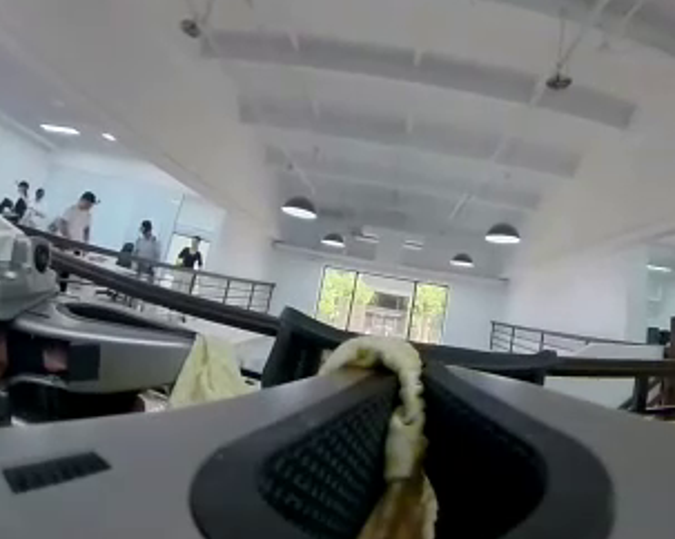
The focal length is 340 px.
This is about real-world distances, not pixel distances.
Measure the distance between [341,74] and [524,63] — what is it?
225.4cm

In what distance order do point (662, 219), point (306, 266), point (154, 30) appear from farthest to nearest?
point (306, 266), point (154, 30), point (662, 219)

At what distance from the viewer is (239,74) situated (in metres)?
4.353

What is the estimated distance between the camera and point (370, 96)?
13.754ft

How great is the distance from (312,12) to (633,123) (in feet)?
13.462

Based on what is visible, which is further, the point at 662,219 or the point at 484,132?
the point at 484,132

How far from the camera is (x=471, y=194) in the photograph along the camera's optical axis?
5773 millimetres

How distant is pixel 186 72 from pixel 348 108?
7.828ft

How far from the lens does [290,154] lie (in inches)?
237.47

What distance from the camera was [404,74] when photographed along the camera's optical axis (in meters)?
3.417

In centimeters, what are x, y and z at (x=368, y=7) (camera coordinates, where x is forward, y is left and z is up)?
(264.5, -19.0, 250.5)

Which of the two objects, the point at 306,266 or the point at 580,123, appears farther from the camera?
the point at 306,266

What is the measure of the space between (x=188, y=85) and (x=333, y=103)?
211.8 centimetres

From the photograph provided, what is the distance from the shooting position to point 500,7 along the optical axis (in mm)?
2103

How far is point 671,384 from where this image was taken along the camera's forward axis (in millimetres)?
2526

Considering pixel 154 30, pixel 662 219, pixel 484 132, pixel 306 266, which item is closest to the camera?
pixel 662 219

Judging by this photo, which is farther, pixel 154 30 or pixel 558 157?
pixel 558 157

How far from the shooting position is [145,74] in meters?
3.614

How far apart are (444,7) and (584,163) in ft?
11.294

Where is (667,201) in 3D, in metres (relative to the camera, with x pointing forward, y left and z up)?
(2.469, -3.488, 0.579)

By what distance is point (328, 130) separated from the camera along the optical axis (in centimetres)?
504.7

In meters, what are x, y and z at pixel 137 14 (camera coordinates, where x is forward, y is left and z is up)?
(2.962, 2.412, 2.642)

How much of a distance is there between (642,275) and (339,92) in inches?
194.97
